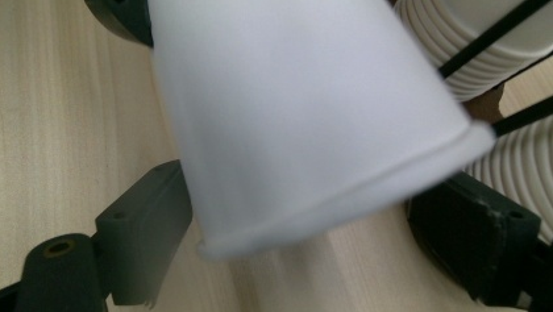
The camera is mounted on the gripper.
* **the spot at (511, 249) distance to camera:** 6.4 cm
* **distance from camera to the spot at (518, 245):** 6.4 cm
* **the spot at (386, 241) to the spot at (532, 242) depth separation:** 8.4 cm
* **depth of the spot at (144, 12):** 7.1 cm
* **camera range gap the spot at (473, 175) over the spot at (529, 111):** 3.3 cm
